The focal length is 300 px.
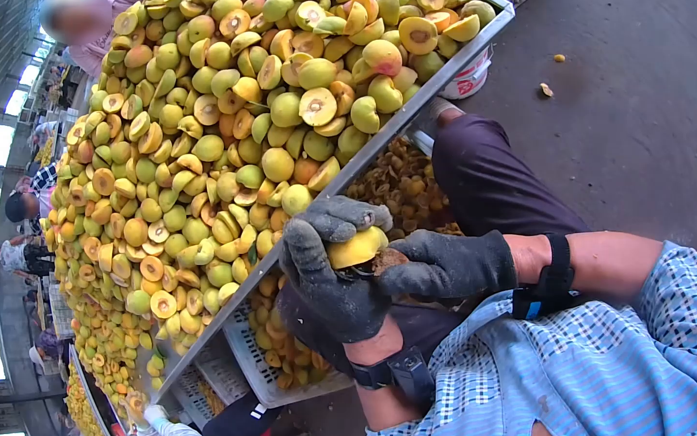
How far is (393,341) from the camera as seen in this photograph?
292mm

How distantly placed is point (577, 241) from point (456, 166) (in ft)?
0.662

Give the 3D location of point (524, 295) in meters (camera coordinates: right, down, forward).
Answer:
(0.188, 0.085, 0.274)

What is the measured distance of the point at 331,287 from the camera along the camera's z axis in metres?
0.244

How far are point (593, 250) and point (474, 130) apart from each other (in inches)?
9.59

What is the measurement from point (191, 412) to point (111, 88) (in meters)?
1.192

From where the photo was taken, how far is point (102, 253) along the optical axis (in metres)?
0.527

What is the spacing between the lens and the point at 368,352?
11.13 inches

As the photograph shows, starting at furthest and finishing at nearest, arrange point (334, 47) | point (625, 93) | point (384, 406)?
point (625, 93) → point (334, 47) → point (384, 406)

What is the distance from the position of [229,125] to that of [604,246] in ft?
2.089

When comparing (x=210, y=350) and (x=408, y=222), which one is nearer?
(x=408, y=222)

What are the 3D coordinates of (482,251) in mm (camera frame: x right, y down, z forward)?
(124, 31, 256)

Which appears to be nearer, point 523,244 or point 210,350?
point 523,244

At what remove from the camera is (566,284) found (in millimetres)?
229

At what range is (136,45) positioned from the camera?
48.1 centimetres

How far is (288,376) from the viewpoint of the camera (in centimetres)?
76.7

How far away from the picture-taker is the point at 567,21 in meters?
0.628

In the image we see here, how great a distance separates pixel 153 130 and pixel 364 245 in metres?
0.541

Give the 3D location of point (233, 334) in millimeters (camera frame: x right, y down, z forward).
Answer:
(-339, 340, 781)

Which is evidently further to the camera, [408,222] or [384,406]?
[408,222]

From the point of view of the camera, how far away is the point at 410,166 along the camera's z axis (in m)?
0.733

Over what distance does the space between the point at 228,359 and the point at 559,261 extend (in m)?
1.038

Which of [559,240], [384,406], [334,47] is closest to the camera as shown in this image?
[559,240]
